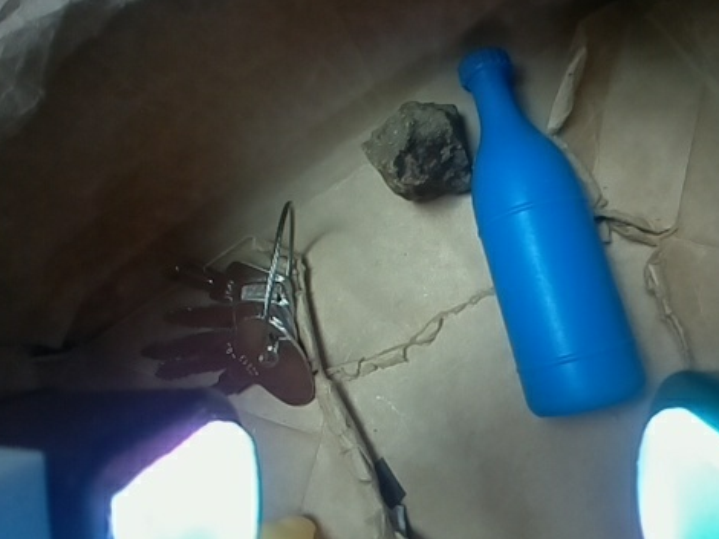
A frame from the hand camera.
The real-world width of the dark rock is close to 3.0 centimetres.
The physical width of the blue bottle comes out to 3.1 centimetres.
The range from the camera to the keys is 17.1 centimetres.
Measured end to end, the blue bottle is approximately 10.7 centimetres.
